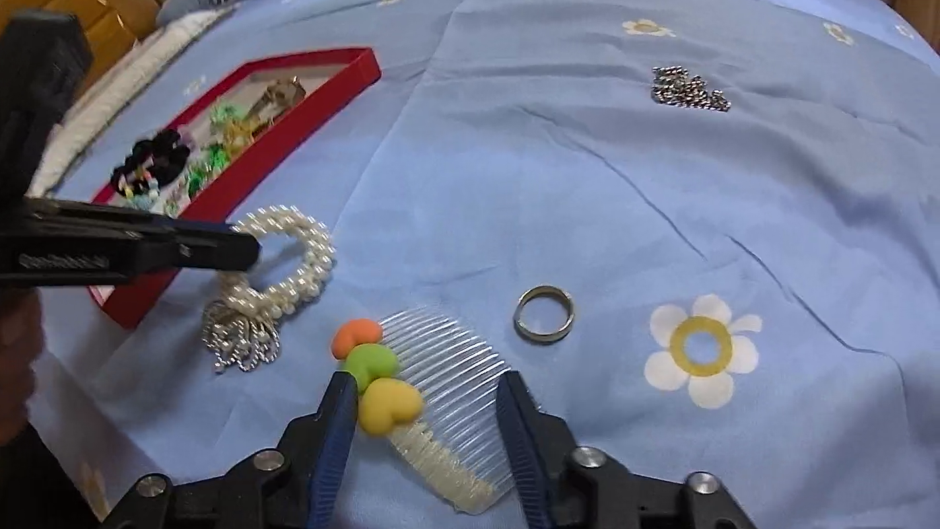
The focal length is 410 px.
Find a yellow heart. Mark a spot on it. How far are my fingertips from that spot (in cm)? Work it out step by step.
Where the fingertips would meet: pixel (423, 390), depth ≈ 12.9 cm
Yellow heart: pixel (391, 403), depth ≈ 12.7 cm
Ahead = object depth - fingertip depth = 12.7 - 12.9 = -0.2 cm
Right of the fingertips ≈ -1.0 cm
Down from the fingertips ≈ 0.4 cm
Straight-line distance = sqrt(ahead^2 + right^2 + down^2) = sqrt((-0.2)^2 + (-1.0)^2 + 0.4^2) = 1.1 cm
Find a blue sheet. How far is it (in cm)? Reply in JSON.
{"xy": [509, 156], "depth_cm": 20.9}
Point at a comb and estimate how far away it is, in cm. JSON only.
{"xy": [453, 446], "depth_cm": 12.6}
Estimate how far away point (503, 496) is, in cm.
11.1
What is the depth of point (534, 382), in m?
0.135
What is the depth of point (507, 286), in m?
0.162
